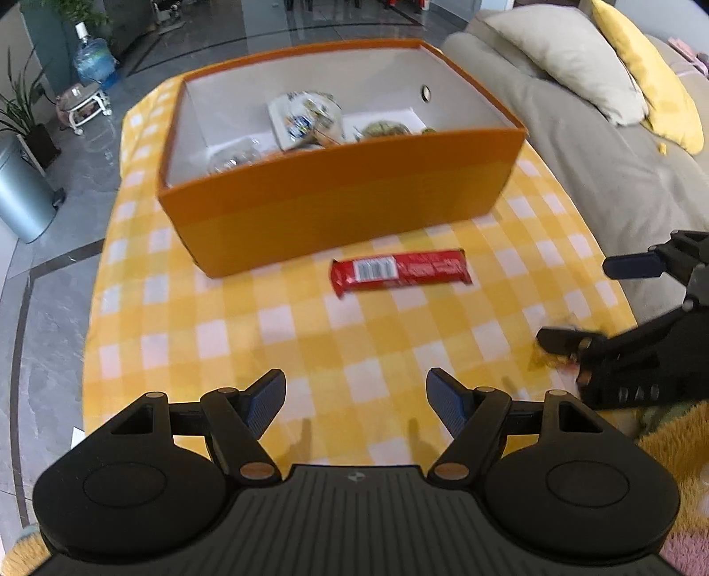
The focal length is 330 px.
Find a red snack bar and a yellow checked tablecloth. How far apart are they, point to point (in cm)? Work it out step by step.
Red snack bar: pixel (401, 271), depth ≈ 26.9 cm
Yellow checked tablecloth: pixel (275, 337), depth ≈ 25.6 cm
Difference in the image plane ≈ 11.4 cm
Depth difference = 26.9 − 25.6 = 1.3 cm
Straight-line distance = √(difference in the image plane² + depth difference²) = √(11.4² + 1.3²) = 11.5 cm
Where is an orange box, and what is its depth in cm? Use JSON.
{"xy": [337, 200], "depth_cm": 23.9}
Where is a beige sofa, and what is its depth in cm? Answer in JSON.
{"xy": [621, 146], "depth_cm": 42.6}
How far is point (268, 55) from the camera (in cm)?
28.3
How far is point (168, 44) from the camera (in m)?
1.676
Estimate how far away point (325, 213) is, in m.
0.248
